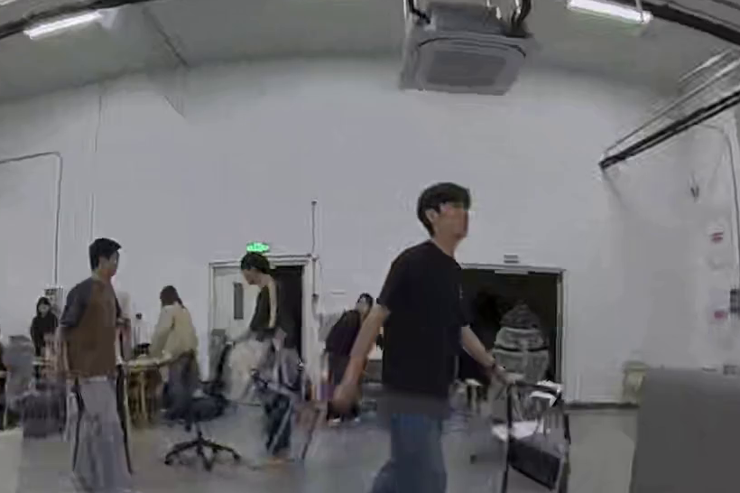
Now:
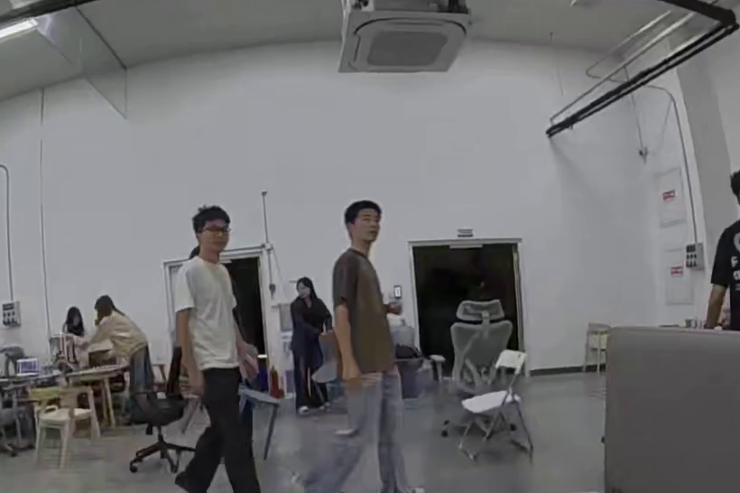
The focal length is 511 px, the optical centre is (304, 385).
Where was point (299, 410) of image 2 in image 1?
[329, 421]
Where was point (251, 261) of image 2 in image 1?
[295, 269]
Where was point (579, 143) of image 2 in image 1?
[632, 177]
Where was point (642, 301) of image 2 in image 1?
[682, 342]
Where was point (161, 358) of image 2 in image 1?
[202, 355]
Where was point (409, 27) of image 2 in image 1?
[469, 48]
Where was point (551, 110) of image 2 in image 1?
[606, 142]
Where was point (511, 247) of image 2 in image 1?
[556, 277]
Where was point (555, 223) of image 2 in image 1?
[602, 256]
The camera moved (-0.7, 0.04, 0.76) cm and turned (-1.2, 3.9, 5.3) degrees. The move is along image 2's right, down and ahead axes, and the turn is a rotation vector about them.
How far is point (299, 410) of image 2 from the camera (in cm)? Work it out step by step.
In image 1: (329, 421)
Lens distortion: small
Corrected for the turn = (329, 421) rotated by (1.2, -3.9, -5.3) degrees = (297, 409)
Shift in x = 297 − 299 = -2 px, too small to triangulate
Estimated depth ≈ 627.8 cm
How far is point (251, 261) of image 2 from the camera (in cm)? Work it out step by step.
In image 1: (295, 269)
Lens distortion: small
Corrected for the turn = (295, 269) rotated by (1.2, -3.9, -5.3) degrees = (249, 260)
Shift in x = 249 − 251 = -2 px, too small to triangulate
Estimated depth ≈ 709.4 cm
